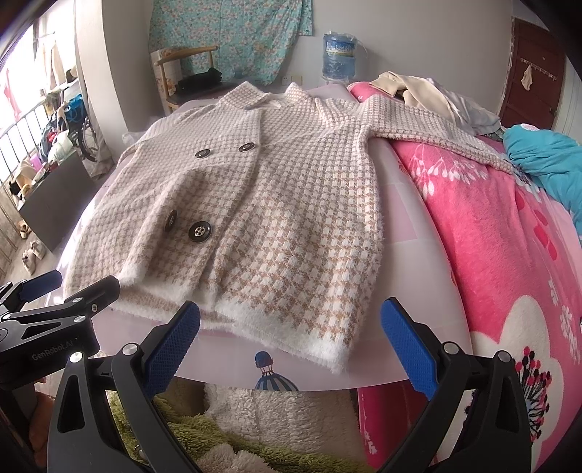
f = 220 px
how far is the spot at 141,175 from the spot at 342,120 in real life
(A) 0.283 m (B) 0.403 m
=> B
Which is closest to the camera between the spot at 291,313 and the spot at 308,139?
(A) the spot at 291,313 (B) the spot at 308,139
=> A
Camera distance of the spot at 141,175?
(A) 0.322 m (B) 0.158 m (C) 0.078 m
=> A
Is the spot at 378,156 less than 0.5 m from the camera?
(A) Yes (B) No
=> A
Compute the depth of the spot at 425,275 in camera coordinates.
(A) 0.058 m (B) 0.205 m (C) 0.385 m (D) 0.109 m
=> B
